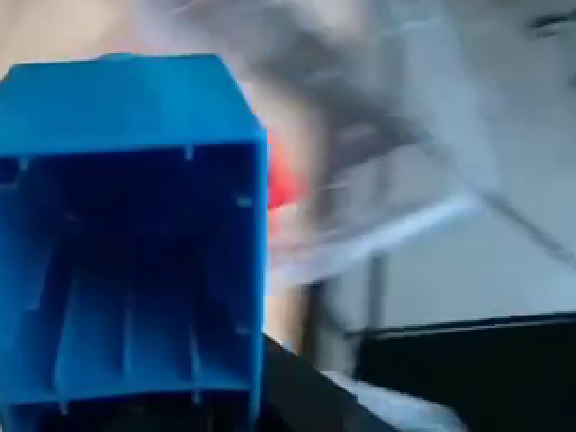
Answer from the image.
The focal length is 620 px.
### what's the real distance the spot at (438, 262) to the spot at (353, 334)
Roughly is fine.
0.6 m

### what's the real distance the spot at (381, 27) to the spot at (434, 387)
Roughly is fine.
1.2 m

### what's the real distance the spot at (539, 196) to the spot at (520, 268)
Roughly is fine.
0.4 m

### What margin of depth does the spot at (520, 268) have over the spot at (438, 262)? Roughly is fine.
0.4 m

